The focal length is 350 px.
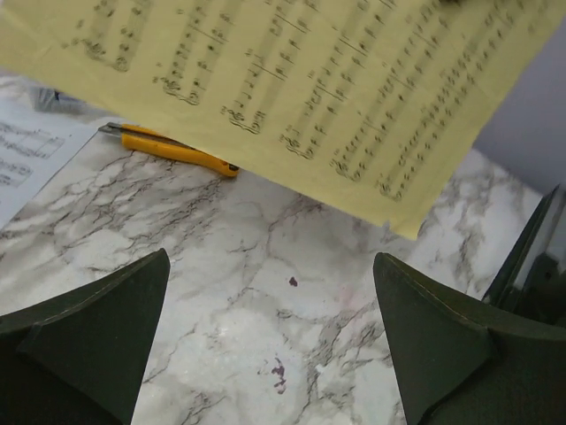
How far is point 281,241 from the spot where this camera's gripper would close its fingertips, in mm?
190

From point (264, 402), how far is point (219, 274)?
106 mm

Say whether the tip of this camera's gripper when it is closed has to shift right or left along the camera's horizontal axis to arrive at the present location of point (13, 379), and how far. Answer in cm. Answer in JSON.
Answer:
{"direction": "left", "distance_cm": 4.5}

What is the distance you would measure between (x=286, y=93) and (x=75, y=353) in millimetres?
185

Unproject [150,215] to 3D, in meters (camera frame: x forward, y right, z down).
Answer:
(0.315, -0.123, -0.001)

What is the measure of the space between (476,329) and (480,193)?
499mm

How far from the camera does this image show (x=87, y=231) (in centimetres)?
28.6

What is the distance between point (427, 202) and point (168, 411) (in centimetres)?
24.2

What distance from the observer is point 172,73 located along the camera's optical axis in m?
0.199

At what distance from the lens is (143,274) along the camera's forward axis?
0.124m

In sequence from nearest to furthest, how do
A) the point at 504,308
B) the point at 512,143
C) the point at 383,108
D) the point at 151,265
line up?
the point at 151,265
the point at 383,108
the point at 504,308
the point at 512,143

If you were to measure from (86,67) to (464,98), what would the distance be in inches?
9.56

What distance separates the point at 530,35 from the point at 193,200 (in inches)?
11.78

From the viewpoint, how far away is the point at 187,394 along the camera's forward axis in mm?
231

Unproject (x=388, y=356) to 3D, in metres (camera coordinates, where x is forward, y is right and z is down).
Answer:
(0.292, 0.087, 0.118)

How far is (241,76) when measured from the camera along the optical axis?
211mm

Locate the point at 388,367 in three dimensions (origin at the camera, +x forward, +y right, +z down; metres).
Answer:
(0.286, 0.085, 0.125)

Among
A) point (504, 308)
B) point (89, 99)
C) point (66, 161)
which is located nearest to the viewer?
point (89, 99)

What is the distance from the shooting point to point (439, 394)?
3.46 inches

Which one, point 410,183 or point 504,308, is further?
point 504,308

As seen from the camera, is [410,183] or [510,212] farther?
[510,212]

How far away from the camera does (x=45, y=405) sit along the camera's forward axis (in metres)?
0.074

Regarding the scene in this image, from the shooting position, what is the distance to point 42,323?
2.95 inches

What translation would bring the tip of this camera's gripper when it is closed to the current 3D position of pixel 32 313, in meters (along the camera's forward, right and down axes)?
(-0.066, -0.055, 0.005)

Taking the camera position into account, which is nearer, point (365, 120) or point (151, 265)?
point (151, 265)

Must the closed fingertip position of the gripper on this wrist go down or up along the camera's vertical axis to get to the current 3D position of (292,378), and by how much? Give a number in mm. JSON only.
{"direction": "down", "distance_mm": 102}

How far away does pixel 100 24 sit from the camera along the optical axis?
0.177m
